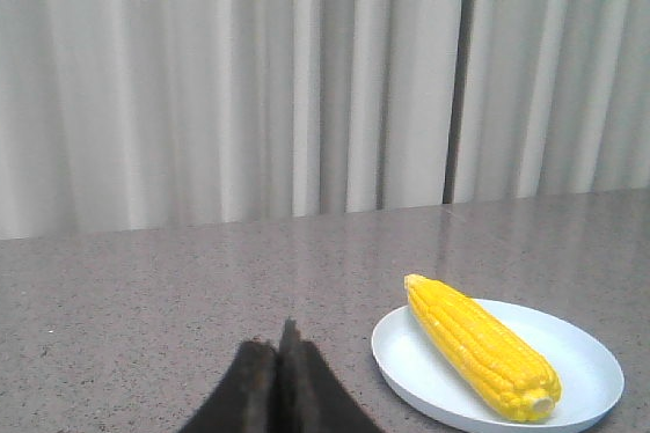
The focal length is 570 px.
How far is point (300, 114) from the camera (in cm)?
80.1
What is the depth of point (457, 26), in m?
0.812
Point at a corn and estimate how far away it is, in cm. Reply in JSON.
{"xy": [482, 344], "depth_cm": 41.7}
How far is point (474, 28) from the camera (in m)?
0.816
